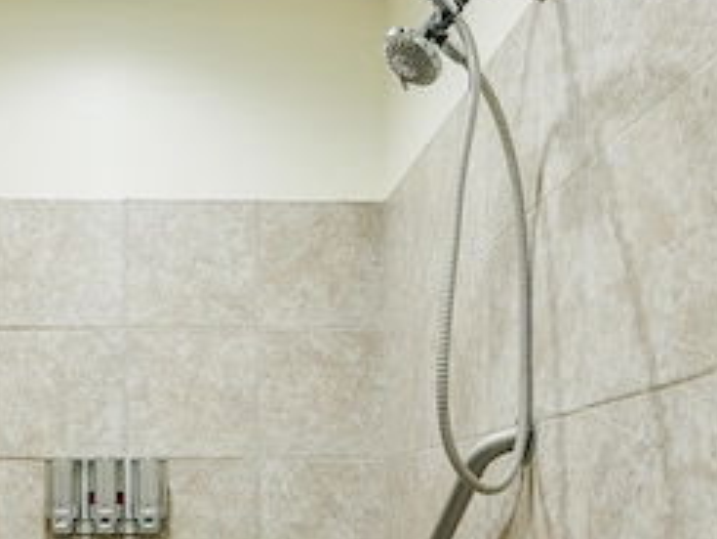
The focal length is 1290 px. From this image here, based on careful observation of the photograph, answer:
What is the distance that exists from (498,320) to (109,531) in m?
1.10

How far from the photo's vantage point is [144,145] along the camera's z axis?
9.09 ft

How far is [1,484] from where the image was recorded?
2610 mm

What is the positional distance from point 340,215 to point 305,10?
465 mm

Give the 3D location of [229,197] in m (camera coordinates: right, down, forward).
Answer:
(-0.28, -0.15, 2.79)

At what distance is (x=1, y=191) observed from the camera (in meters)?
2.70

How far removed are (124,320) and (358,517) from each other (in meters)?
0.65

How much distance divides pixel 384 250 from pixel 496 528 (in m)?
1.01

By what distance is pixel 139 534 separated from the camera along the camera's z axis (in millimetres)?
2640

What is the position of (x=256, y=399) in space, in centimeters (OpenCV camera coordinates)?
(-22, 28, 273)

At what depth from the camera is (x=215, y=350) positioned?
2725 millimetres

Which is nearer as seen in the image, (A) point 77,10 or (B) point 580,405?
(B) point 580,405

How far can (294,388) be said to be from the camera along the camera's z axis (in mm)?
2750

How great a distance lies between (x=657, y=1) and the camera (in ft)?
4.49

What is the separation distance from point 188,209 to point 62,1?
1.76 feet

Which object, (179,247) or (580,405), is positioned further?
(179,247)

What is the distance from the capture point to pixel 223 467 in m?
2.70

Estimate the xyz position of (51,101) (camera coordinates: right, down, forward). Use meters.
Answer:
(-0.67, -0.37, 2.75)

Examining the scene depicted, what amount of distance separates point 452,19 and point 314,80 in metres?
1.15

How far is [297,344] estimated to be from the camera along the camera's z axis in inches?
109
